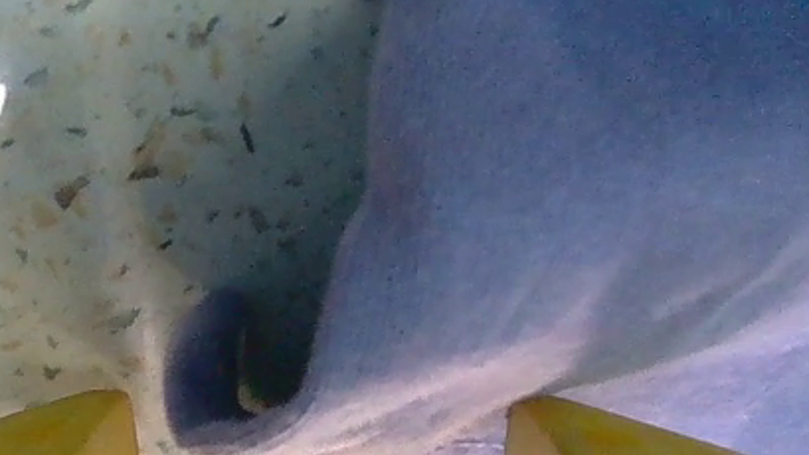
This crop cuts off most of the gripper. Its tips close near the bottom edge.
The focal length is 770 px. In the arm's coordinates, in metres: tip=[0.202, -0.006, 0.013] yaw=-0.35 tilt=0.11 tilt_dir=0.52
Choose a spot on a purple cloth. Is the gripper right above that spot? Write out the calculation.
Purple cloth: at (653, 202)
Where the gripper would land: (318, 436)
Error right in the picture ≈ 0.037 m
Error up in the picture ≈ 0.030 m
Picture right, in the arm's axes = (cos(yaw), sin(yaw)) = (cos(-0.35), sin(-0.35)) = (0.939, -0.343)
Picture up, in the arm's axes = (-sin(yaw), cos(yaw)) = (0.343, 0.939)
Move = error right × picture right + error up × picture up = 0.037 × (0.939, -0.343) + 0.030 × (0.343, 0.939) = (0.045, 0.015) m
New position = tip + move = (0.202, -0.006) + (0.045, 0.015) = (0.247, 0.009) m
Length of the move = √(0.045² + 0.015²) = 0.047 m
Lined up (within 0.02 m)? 0.047 ≥ 0.02, so no
